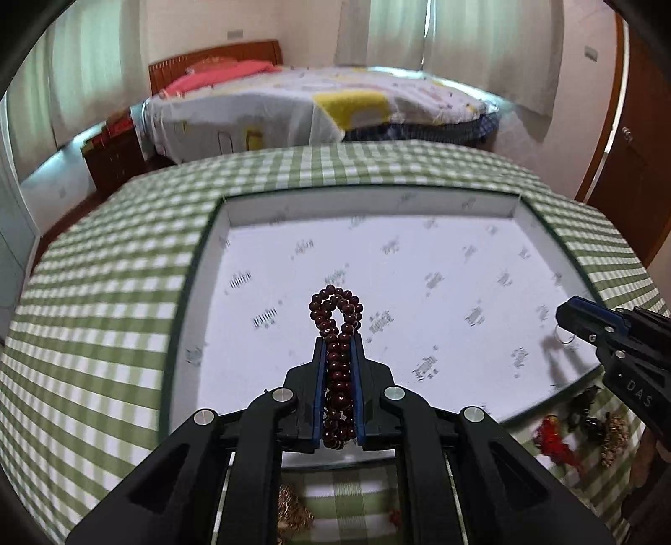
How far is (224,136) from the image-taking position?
0.66 meters

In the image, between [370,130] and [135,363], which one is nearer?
[135,363]

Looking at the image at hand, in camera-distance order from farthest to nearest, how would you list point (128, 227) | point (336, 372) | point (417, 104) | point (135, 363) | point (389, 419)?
point (417, 104) → point (128, 227) → point (135, 363) → point (336, 372) → point (389, 419)

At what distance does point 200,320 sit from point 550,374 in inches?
10.21

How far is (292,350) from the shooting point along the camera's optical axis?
0.510 feet

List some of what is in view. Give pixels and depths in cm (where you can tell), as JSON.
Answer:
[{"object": "dark red bead bracelet", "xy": [336, 310]}, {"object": "bed", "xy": [315, 109], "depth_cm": 41.6}, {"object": "white-lined tray", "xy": [218, 234], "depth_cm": 20.4}]

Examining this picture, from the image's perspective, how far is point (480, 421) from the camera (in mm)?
57

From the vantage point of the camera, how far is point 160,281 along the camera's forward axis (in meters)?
0.19

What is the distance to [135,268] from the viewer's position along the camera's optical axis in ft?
0.66

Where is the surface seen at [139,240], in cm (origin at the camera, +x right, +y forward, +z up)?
(-23.1, 23.0, 4.7)

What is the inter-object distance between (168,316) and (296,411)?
15.6cm

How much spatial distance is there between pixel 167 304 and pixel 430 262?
0.22 m

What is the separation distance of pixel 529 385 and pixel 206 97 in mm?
1060

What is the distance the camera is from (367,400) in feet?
0.24

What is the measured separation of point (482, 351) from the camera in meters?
0.15

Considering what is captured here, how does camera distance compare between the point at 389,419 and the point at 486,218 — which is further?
the point at 486,218

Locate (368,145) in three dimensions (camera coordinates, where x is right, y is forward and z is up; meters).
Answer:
(0.055, 0.425, 0.248)

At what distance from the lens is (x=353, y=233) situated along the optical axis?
9.00 inches
